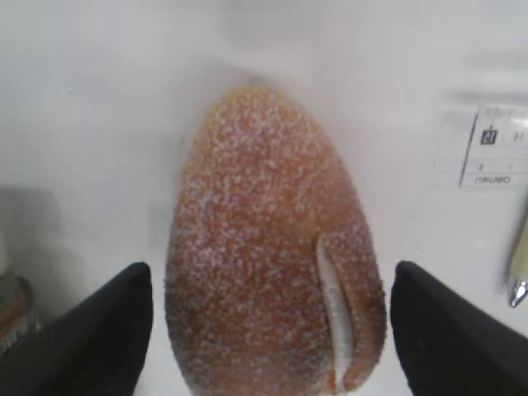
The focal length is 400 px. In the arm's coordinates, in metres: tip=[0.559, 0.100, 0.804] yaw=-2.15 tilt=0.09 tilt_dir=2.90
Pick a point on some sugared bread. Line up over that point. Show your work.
Sugared bread: pixel (265, 247)
Where the gripper would land: (272, 291)
Gap right in the image ≈ -0.003 m
Gap up in the image ≈ 0.027 m
Image right, in the arm's axes = (cos(yaw), sin(yaw)) = (cos(-2.15), sin(-2.15)) = (-0.547, -0.837)
Image up, in the arm's axes = (-sin(yaw), cos(yaw)) = (0.837, -0.547)
Move = gap right × image right + gap up × image up = -0.003 × (-0.547, -0.837) + 0.027 × (0.837, -0.547) = (0.024, -0.012) m
Goal = tip + move = (0.559, 0.100) + (0.024, -0.012) = (0.583, 0.088) m
Distance to move = √(0.024² + (-0.012)²) = 0.027 m
Already lined up (within 0.02 m)? 0.027 ≥ 0.02, so no
